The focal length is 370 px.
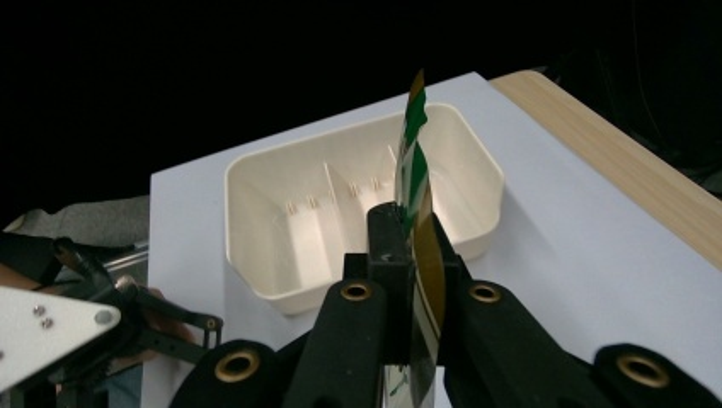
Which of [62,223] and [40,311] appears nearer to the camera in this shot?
[40,311]

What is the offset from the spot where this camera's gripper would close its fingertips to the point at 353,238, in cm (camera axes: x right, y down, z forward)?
(-1.6, 2.9, 25.7)

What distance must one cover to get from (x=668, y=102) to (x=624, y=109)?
0.139m

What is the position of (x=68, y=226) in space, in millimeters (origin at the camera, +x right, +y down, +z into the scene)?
(-1129, 90, 1422)

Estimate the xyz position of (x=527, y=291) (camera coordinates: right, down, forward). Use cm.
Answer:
(14.8, 7.8, 32.8)

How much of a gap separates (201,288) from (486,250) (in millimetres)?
291

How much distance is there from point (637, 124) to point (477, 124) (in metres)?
1.140

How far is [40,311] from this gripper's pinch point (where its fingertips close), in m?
0.180

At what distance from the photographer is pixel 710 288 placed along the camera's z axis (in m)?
0.306

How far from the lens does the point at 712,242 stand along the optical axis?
1.187 feet

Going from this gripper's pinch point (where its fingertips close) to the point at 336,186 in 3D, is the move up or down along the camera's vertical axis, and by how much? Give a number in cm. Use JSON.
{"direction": "up", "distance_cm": 2.5}

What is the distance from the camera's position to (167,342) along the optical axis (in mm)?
232

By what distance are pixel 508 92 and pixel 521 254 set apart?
31.1 centimetres

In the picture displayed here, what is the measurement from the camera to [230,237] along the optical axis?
0.987ft

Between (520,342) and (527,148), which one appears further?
(527,148)

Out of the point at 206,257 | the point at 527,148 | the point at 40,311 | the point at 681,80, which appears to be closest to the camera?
the point at 40,311

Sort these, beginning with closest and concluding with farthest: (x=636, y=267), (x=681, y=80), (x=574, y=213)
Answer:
(x=636, y=267)
(x=574, y=213)
(x=681, y=80)

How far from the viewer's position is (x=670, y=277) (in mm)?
317

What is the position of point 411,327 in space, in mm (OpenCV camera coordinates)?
(11, 26, 78)

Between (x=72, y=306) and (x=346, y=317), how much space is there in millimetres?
181

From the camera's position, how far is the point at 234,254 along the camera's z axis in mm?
295

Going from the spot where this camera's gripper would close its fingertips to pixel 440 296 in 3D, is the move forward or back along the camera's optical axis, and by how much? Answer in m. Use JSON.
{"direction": "back", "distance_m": 0.042}

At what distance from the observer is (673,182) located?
41.6 centimetres

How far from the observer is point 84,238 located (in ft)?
4.504

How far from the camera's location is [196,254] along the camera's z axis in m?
0.411

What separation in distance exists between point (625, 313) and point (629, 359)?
1.027ft
